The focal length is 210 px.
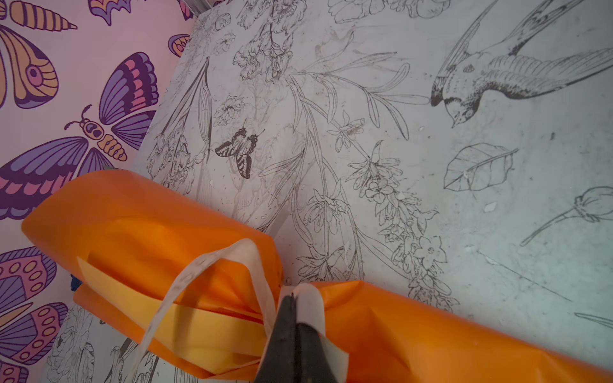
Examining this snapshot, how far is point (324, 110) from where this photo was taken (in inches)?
9.72

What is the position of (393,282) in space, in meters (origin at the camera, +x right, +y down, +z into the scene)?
(0.074, 0.066, 0.160)

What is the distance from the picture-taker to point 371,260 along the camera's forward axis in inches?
6.78

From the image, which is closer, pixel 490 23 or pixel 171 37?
pixel 490 23

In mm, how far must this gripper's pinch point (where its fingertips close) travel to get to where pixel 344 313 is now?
45

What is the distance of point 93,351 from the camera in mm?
305

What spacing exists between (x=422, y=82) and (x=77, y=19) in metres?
0.586

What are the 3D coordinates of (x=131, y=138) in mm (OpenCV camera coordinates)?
(-358, -99, 473)

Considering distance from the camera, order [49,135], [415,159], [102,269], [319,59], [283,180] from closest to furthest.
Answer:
1. [102,269]
2. [415,159]
3. [283,180]
4. [319,59]
5. [49,135]

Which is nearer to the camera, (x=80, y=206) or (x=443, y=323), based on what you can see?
(x=443, y=323)

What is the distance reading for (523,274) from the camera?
0.130 metres

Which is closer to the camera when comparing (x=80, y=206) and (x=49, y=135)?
(x=80, y=206)

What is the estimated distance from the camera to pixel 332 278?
182 millimetres

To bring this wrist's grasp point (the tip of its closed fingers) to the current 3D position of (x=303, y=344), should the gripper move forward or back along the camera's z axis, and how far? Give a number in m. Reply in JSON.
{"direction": "back", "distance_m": 0.028}

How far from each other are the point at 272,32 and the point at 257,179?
24.7 cm

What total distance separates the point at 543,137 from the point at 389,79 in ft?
0.411

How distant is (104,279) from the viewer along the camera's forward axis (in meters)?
0.140

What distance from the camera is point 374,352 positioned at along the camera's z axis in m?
0.114

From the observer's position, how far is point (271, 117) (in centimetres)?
28.6

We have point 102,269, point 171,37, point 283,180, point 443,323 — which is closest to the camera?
point 443,323

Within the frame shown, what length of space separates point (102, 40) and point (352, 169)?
0.549m

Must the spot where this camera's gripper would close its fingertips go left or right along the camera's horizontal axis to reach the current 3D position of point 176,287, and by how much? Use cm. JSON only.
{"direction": "left", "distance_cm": 7.1}

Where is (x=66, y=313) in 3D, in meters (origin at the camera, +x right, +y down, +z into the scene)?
(-0.425, 0.222, 0.401)

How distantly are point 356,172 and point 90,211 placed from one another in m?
0.231

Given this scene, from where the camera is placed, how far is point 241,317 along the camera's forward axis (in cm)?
14.0

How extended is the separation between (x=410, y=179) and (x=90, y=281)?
24.7 cm

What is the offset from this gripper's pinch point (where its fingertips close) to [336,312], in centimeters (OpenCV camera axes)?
(2.5, 1.7, 3.1)
